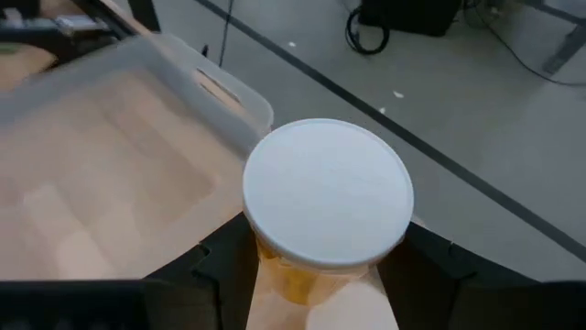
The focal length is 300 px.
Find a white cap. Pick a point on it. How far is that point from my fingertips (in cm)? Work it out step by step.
Where the fingertips would meet: at (320, 217), depth ≈ 10.9 cm
White cap: at (327, 191), depth ≈ 7.7 cm
Ahead = object depth - fingertip depth = 7.7 - 10.9 = -3.2 cm
Right of the fingertips ≈ -0.1 cm
Down from the fingertips ≈ -1.2 cm
Straight-line distance = sqrt(ahead^2 + right^2 + down^2) = sqrt((-3.2)^2 + (-0.1)^2 + (-1.2)^2) = 3.4 cm
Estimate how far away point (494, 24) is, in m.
2.232
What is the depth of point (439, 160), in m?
1.426
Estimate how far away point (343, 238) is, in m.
0.071
